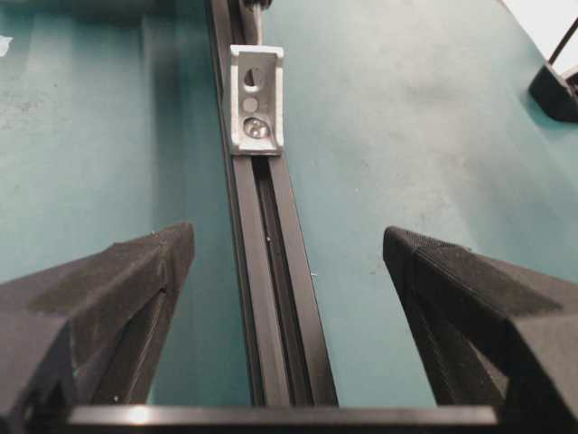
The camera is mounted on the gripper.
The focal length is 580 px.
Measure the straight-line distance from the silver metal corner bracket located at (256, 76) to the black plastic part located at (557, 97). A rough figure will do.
They're about 8in apart.
